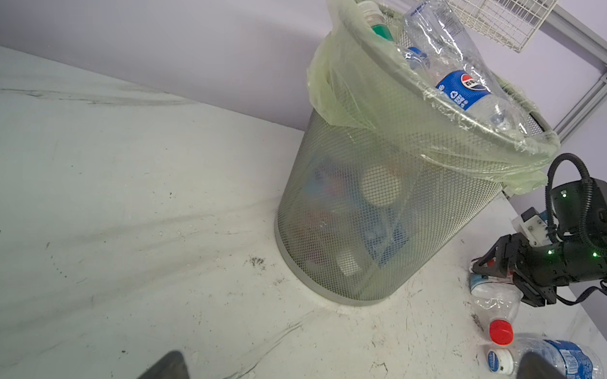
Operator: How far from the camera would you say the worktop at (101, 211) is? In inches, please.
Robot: 16.2 in.
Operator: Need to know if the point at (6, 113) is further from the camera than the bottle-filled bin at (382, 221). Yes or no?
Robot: Yes.
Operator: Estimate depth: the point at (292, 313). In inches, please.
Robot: 15.6 in.
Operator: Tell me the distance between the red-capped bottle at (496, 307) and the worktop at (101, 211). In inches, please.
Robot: 22.7 in.
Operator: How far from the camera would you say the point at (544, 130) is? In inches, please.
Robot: 12.9 in.
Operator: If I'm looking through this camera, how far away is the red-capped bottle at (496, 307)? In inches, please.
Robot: 19.8 in.
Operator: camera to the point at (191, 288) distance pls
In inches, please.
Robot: 15.1 in.
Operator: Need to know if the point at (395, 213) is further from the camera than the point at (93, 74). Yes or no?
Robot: No.
